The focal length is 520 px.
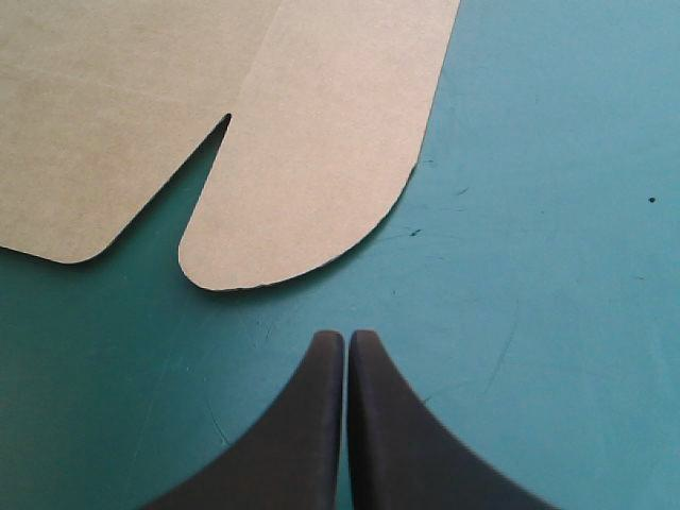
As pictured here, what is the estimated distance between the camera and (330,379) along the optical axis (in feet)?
0.309

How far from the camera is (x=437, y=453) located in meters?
0.073

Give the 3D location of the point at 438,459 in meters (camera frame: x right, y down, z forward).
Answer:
(0.013, 0.031, 0.071)

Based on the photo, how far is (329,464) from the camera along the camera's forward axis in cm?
7.0

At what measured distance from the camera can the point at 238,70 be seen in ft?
0.829

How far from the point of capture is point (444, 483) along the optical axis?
0.065 meters

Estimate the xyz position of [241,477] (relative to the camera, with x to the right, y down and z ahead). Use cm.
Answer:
(-1.2, 3.0, 6.5)

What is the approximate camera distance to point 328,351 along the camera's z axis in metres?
0.105

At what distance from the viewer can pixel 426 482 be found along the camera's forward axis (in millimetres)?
65

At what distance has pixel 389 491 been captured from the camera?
0.062 m

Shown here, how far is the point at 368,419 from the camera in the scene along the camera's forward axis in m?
0.082

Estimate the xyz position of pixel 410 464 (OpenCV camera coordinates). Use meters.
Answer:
(0.009, 0.031, 0.069)
